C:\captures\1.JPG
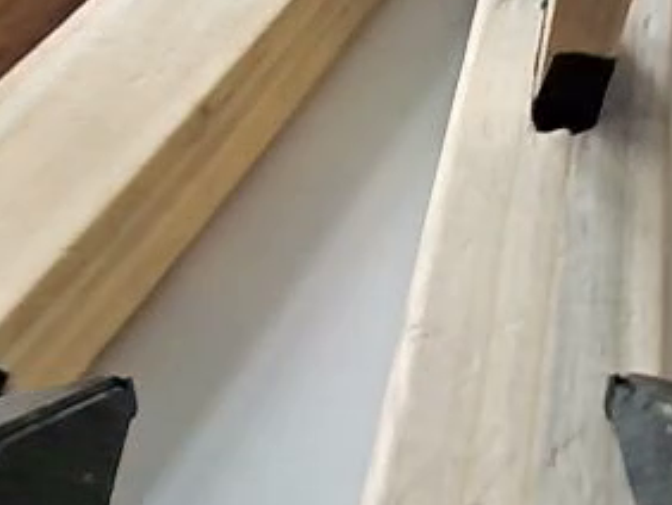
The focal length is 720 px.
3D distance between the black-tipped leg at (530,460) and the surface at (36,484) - 5.8 centimeters
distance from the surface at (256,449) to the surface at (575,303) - 5.2 centimeters
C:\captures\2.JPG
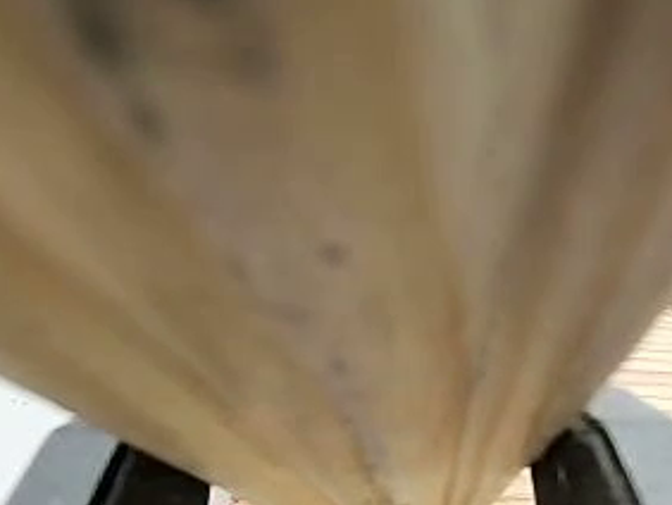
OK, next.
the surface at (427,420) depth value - 6.5 centimeters
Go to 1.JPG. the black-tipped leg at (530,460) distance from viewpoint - 8.9 centimeters
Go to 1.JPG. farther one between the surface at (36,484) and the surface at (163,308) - The surface at (163,308)
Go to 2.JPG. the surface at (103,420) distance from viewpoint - 6.2 centimeters
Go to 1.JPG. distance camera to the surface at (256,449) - 10.8 centimeters
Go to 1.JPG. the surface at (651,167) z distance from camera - 11.6 centimeters
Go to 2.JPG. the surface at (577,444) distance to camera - 7.0 centimeters
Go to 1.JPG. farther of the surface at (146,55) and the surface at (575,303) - The surface at (146,55)
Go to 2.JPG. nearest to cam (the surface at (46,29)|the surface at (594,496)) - The surface at (46,29)
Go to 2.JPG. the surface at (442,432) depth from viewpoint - 6.7 centimeters
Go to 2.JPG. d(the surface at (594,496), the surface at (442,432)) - 1.6 centimeters
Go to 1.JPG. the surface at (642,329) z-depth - 9.9 centimeters
